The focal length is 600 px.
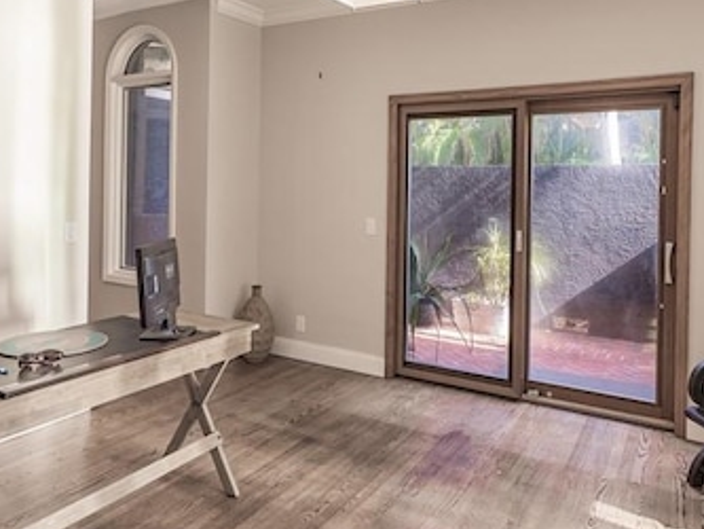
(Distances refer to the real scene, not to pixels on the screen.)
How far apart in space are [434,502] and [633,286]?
1.83m

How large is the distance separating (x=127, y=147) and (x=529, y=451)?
12.5ft

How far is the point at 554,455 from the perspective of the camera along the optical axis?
3.29 m

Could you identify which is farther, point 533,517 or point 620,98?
point 620,98

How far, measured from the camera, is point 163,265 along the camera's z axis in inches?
98.5

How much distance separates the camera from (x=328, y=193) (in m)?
4.50

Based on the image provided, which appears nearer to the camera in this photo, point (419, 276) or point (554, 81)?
point (554, 81)

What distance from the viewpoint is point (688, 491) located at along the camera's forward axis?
2952mm

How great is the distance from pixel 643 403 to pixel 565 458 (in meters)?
0.81

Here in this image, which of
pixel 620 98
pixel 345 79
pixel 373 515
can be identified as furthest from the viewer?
pixel 345 79

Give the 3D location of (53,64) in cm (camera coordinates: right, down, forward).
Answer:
(-169, -113, 321)

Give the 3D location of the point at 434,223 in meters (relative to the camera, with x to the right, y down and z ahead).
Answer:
(0.57, -0.31, 4.27)

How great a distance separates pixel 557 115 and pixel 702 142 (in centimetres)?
80

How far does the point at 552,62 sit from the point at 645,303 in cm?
153

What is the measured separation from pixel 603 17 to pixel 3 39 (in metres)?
3.36

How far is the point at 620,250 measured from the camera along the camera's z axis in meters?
3.70

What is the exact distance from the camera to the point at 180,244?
4525 mm

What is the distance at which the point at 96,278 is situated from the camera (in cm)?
510

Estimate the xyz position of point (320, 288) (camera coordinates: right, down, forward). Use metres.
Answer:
(-0.25, 0.16, 4.62)

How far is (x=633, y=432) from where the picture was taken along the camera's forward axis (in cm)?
361

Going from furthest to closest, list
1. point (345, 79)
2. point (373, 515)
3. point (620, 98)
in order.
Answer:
1. point (345, 79)
2. point (620, 98)
3. point (373, 515)

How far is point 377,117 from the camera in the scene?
14.0 ft

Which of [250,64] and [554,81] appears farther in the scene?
[250,64]
